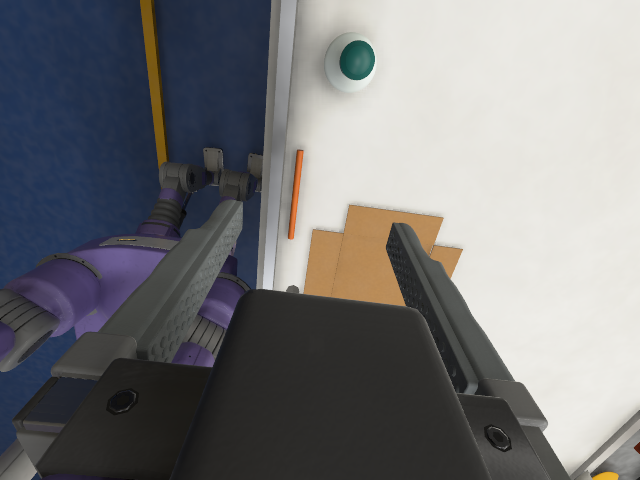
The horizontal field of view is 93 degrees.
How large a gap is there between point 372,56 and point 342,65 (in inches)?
1.16

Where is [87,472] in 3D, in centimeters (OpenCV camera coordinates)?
(-3.3, 3.3, 4.3)

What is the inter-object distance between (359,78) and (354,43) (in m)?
0.030

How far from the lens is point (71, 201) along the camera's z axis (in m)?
1.530

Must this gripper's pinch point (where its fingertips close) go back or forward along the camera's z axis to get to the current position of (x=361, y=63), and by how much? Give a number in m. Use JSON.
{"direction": "forward", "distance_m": 0.122}

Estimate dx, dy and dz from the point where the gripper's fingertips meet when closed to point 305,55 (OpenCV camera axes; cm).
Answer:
(-2.0, -26.7, 28.5)

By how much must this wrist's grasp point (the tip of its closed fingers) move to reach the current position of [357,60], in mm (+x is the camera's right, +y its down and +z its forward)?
(37, -162, 121)

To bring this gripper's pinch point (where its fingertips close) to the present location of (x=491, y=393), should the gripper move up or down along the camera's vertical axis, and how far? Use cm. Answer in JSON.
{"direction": "down", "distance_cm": 4.6}

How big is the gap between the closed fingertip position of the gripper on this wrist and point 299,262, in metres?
0.465

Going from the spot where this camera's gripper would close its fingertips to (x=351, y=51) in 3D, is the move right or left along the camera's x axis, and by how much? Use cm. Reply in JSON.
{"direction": "right", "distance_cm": 3.2}

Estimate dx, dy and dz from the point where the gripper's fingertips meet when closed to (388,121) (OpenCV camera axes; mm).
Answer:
(113, -185, 328)

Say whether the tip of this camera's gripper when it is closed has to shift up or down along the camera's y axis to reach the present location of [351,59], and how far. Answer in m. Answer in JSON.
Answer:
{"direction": "up", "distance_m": 0.163}

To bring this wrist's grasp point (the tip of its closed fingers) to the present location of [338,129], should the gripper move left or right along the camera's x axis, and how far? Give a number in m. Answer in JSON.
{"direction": "right", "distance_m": 0.032}

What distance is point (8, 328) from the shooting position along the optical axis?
1.717ft

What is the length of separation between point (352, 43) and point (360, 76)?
0.029 metres

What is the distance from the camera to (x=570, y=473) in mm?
1012

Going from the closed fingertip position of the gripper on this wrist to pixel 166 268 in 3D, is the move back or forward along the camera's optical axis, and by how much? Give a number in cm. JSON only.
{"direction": "back", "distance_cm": 6.6}

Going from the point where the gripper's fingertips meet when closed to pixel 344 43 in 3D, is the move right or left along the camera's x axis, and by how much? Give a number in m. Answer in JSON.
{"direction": "right", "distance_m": 0.030}

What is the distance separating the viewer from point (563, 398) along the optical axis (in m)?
0.827

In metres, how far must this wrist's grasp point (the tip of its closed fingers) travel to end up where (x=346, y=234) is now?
0.428
